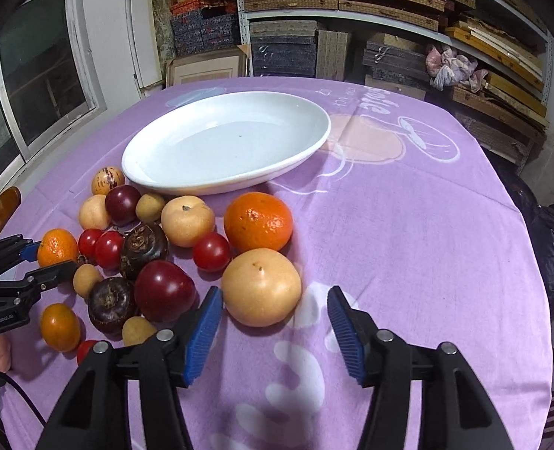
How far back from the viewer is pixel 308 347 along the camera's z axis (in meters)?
0.110

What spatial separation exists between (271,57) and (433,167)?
1314mm

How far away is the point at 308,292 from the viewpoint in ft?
0.431

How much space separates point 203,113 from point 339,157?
232mm

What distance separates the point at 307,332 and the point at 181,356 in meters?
0.074

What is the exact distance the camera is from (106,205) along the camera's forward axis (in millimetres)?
180

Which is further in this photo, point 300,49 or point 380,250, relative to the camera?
point 300,49

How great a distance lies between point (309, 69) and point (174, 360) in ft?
4.779

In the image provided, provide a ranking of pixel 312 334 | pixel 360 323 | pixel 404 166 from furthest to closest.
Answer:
1. pixel 404 166
2. pixel 312 334
3. pixel 360 323

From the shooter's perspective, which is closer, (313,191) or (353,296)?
(353,296)

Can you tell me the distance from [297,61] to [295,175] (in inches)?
50.23

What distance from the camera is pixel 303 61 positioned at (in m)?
1.095

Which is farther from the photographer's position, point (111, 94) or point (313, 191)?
point (111, 94)

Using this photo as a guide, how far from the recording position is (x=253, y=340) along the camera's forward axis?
0.127m

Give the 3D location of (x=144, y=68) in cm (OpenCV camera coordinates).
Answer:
(-91.8, -111.6, 112.5)

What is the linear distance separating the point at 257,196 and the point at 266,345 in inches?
3.85

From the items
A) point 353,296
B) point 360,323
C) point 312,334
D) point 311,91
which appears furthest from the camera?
point 311,91

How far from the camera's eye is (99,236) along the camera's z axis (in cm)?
16.0

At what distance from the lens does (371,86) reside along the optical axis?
1.023 meters

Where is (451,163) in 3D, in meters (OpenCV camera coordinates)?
(0.260, -0.095, 0.259)

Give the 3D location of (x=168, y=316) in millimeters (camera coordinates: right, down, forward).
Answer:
(-64, 54, 117)

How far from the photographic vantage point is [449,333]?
11.5 cm

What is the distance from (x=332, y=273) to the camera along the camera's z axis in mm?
156
